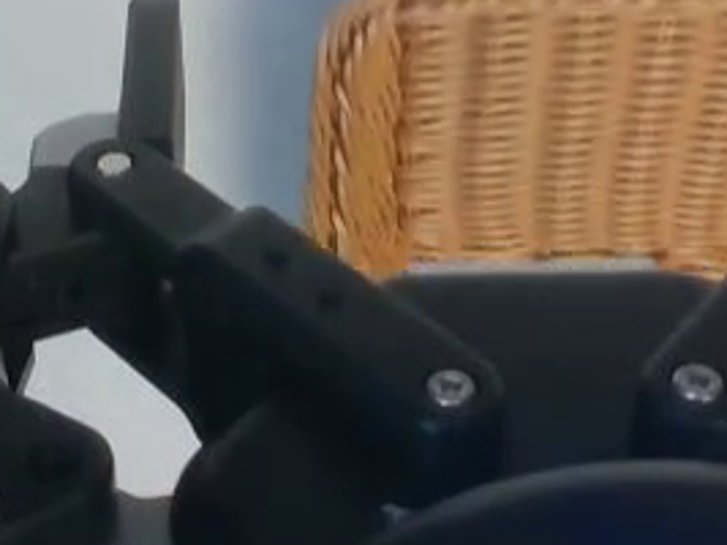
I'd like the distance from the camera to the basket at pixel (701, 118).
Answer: 0.565 m
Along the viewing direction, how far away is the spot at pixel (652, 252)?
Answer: 0.610 m
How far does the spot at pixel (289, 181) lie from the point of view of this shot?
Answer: 0.591 m
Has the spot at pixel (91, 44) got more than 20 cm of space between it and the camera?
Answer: Yes
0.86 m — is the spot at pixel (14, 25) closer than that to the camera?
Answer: Yes
